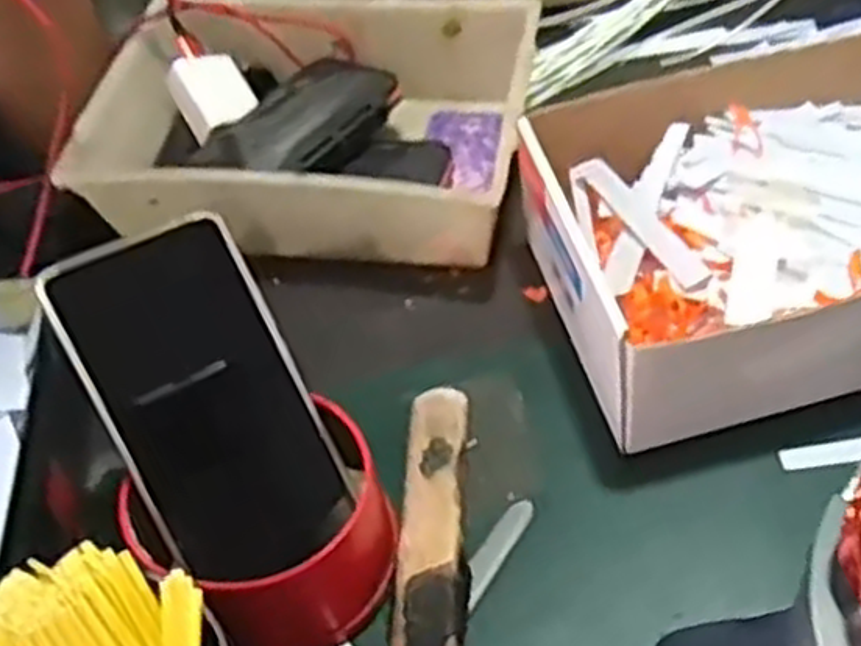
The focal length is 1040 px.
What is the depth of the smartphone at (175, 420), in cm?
43.3
